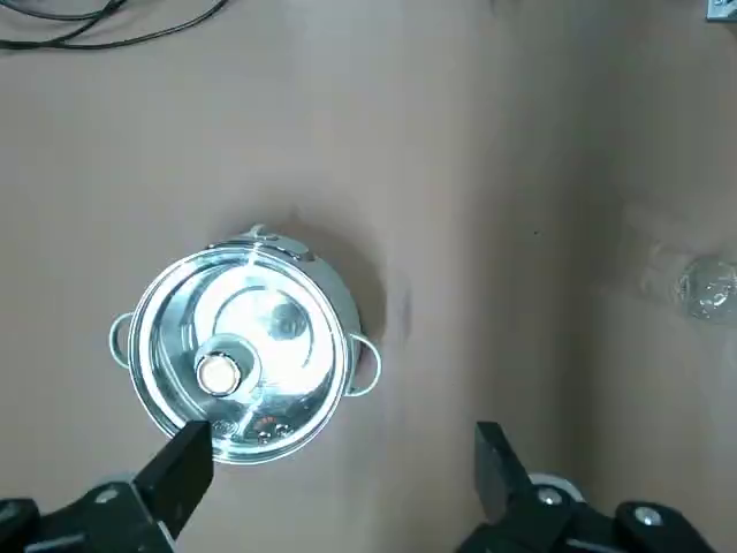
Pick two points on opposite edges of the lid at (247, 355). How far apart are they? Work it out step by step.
Actual size ≈ 24.4 cm
Endpoints: (141, 299), (336, 403)
Size in pixels = √((336 - 141)² + (403 - 299)²) = 221 px
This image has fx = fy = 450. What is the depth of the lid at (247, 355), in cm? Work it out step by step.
Distance from the camera = focal length × actual size / size in pixels = 450 × 24.4 / 221 = 49.7 cm
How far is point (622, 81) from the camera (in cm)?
56.2
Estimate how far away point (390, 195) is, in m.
0.595
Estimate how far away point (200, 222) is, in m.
0.612
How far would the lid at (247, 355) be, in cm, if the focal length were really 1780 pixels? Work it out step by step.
Distance from the camera = focal length × actual size / size in pixels = 1780 × 24.4 / 221 = 196.5 cm
